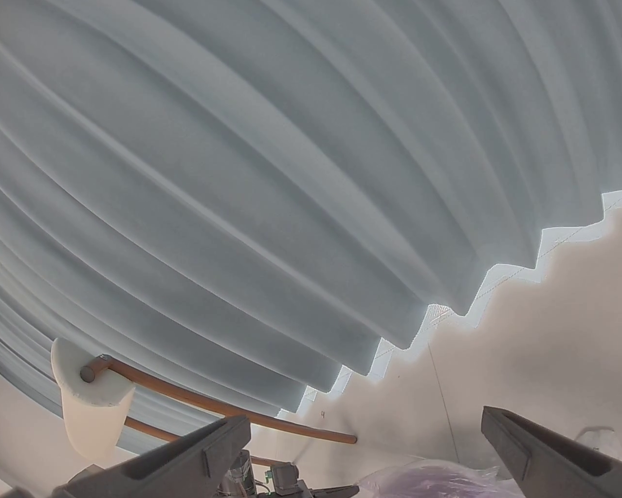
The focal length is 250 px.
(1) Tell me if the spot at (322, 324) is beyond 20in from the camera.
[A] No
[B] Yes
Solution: [B] Yes
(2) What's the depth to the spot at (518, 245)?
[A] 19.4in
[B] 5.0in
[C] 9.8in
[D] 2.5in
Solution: [A] 19.4in
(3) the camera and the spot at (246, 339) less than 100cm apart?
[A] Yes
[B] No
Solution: [A] Yes
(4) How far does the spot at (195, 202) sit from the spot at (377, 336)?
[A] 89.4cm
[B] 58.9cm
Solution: [B] 58.9cm
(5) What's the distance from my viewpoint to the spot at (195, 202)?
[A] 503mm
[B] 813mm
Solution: [A] 503mm
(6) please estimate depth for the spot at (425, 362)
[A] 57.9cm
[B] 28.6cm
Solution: [A] 57.9cm
